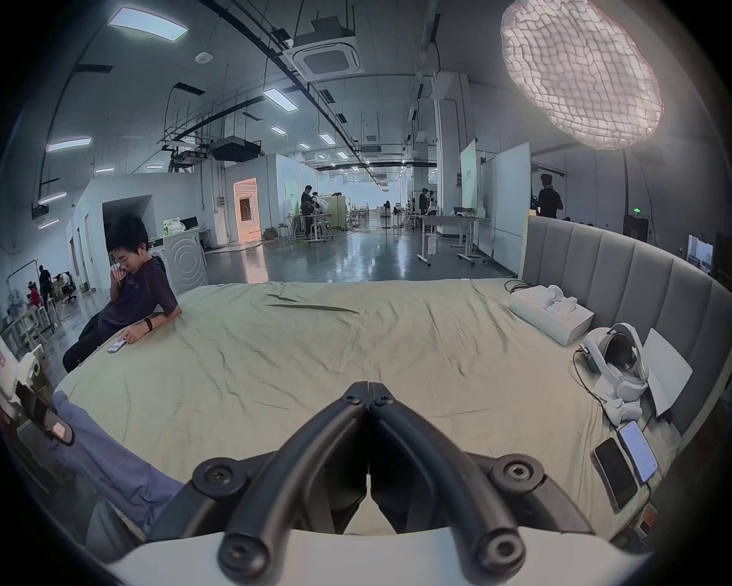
The surface at (503, 330) or the surface at (380, 167): which one is nearer the camera? Tell me briefly.
Answer:
Should be the surface at (503, 330).
The surface at (453, 351) or the surface at (302, 176): which one is nearer the camera? Tell me briefly.
Answer:
Should be the surface at (453, 351).
The surface at (445, 167) or the surface at (477, 285): which one is nearer the camera? Tell me briefly.
Answer:
Should be the surface at (477, 285).
Tell me the distance from the viewpoint to the surface at (424, 219). Answer in a sentence.
Answer:
The camera is 2.90 m from the surface at (424, 219).
What's the as-the-crow-flies distance from the surface at (302, 176) to the surface at (453, 351)? Answer in a sentence.
Answer:
The distance is about 7.82 m.
how far is the surface at (503, 330) from the surface at (380, 167) in real life
Tell me briefly.
Answer:
Around 7.00 m.
